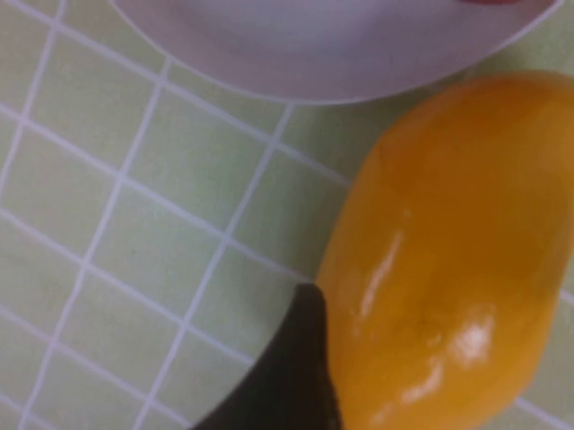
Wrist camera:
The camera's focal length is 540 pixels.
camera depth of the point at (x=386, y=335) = 0.15 m
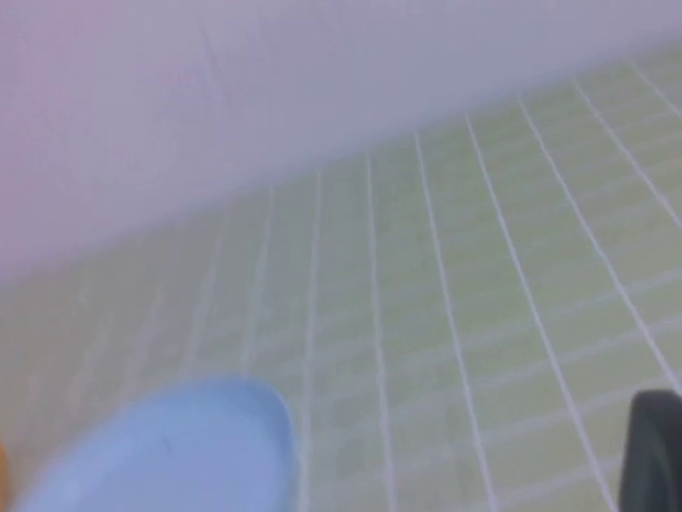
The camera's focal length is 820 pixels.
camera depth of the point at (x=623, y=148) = 0.56 m
